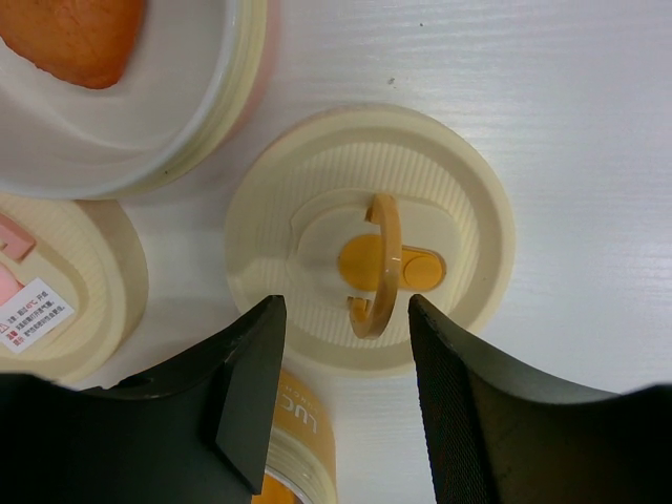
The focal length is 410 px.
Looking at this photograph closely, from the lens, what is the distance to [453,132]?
14.9 cm

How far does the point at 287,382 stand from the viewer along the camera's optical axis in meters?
0.194

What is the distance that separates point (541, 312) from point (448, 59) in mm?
120

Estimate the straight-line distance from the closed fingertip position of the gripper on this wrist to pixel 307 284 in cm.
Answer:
2.4

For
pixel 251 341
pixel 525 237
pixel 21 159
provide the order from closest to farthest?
pixel 251 341 → pixel 21 159 → pixel 525 237

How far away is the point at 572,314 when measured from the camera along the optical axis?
191 millimetres

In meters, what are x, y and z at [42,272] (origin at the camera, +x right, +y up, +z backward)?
(-0.123, -0.008, -0.166)

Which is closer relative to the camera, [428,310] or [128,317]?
[428,310]

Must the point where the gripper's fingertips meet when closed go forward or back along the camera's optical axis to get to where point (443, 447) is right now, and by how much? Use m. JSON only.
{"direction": "back", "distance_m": 0.054}

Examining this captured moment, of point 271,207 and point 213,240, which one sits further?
point 213,240

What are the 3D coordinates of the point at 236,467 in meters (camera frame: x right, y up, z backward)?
(-0.022, -0.046, -0.087)

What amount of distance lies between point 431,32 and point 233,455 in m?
0.146

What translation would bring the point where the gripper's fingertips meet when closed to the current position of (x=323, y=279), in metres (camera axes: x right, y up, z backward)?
(-0.008, 0.008, -0.017)

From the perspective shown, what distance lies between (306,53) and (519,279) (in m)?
0.131

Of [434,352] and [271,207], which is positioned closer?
[434,352]

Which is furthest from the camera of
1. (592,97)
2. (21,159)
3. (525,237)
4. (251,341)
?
(525,237)

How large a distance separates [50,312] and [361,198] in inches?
5.53

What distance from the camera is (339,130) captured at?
14.1 cm

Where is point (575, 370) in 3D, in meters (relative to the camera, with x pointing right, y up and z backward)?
(0.118, -0.059, -0.204)

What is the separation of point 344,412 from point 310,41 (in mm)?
175

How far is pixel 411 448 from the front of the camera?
227 mm

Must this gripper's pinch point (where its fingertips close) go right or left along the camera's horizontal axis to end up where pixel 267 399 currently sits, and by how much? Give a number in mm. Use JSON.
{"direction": "left", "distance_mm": 22}

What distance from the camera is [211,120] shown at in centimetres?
10.8

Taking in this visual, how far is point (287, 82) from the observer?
0.152 metres

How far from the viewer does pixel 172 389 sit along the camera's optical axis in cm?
6.7

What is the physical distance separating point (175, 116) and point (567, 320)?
0.190 metres

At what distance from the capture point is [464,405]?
7.7 centimetres
